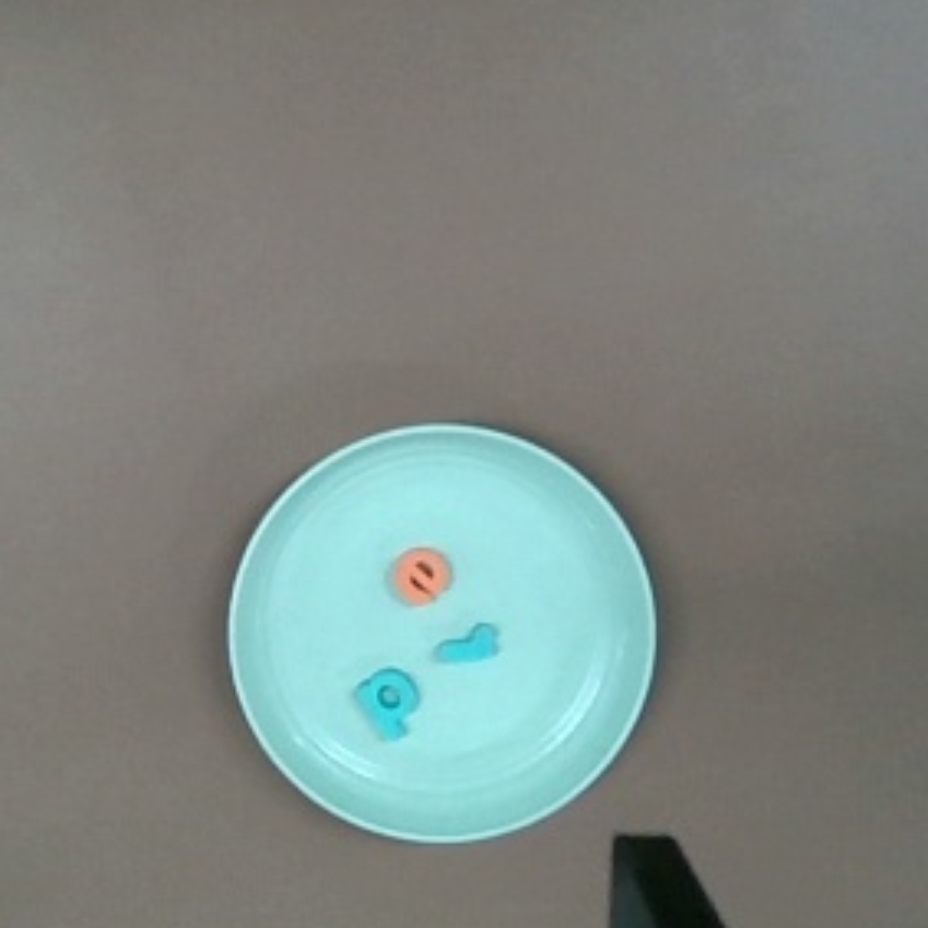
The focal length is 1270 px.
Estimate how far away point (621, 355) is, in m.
0.602
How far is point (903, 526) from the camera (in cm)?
60.3
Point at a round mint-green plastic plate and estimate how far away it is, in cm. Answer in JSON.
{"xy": [496, 739], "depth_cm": 61.3}
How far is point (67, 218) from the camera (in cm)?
60.6
